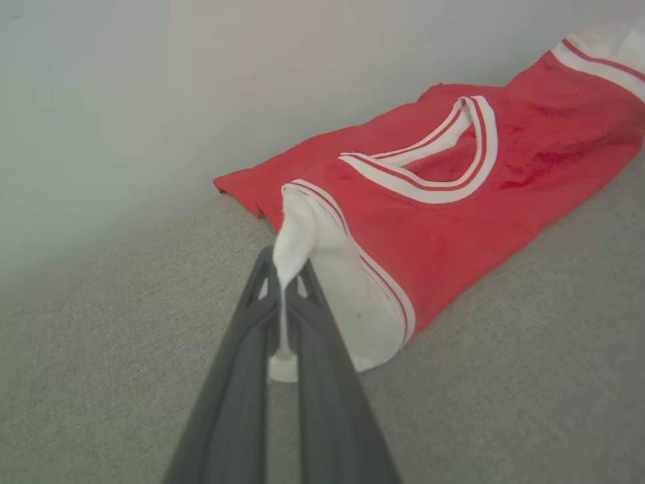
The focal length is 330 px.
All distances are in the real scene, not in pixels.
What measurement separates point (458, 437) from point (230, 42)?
1.370 feet

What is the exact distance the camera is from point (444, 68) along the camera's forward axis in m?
0.52

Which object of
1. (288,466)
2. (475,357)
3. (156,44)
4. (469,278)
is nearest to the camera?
(288,466)

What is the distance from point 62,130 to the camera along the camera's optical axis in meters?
0.34

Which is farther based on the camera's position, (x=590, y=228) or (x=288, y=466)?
(x=590, y=228)

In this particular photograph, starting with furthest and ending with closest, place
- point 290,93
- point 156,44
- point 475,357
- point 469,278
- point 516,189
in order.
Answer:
1. point 290,93
2. point 156,44
3. point 516,189
4. point 469,278
5. point 475,357

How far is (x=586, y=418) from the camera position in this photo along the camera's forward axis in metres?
0.17

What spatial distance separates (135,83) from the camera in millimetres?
345

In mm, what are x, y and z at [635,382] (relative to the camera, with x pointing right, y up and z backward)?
(167, -75, -179)

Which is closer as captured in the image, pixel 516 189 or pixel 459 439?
pixel 459 439

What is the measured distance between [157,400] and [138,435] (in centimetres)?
2.0

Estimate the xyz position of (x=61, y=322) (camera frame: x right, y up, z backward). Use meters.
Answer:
(-0.204, -0.063, -0.238)

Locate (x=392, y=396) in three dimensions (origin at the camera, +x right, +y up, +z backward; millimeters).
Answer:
(38, -85, -184)

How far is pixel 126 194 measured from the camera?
1.414 feet

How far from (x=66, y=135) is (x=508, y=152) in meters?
0.47

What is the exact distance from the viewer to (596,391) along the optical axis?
17.8 cm

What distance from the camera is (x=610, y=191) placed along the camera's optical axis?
10.53 inches

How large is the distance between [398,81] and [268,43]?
21.3cm

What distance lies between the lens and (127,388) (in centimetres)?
19.7

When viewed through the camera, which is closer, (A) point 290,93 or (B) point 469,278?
(B) point 469,278

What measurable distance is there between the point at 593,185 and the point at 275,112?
358mm

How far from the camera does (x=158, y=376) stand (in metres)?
0.20

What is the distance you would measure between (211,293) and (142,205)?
0.29 meters
